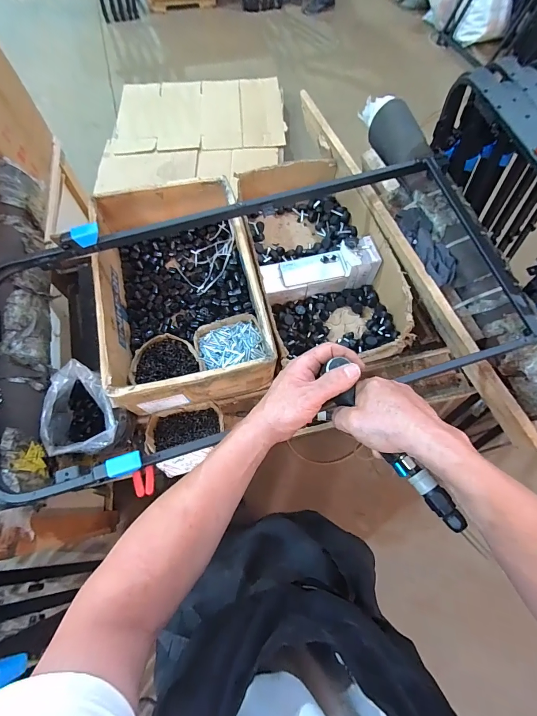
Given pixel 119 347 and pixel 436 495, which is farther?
pixel 119 347

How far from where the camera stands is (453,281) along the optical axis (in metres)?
0.787

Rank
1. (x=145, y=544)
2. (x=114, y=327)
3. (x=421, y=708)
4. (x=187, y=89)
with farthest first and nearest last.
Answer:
(x=187, y=89) → (x=114, y=327) → (x=145, y=544) → (x=421, y=708)

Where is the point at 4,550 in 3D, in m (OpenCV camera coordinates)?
(-0.580, 0.423, 0.752)

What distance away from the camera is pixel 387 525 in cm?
132.3

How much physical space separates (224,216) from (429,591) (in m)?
1.490

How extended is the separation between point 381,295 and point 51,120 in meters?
2.341

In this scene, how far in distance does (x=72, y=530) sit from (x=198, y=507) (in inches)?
29.11

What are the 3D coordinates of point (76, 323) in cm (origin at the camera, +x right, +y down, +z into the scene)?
(-56.8, -10.2, 101.3)

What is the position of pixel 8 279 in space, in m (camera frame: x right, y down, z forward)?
(-0.554, -0.168, 0.731)

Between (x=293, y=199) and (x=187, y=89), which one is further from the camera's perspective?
(x=187, y=89)

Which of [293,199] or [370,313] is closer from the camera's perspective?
[293,199]

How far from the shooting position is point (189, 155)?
6.211 ft

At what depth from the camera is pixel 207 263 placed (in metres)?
0.941

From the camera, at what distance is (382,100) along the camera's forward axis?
3.253 ft

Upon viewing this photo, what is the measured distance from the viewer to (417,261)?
78.8 cm

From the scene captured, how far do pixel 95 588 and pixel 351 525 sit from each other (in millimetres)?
1245

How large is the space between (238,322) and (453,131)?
0.761 m

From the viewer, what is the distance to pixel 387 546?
1.319 metres

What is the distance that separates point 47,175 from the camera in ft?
3.558

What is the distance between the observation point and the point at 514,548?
0.992ft

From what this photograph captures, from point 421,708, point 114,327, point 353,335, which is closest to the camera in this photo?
point 421,708

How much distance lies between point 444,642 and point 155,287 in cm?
164.2
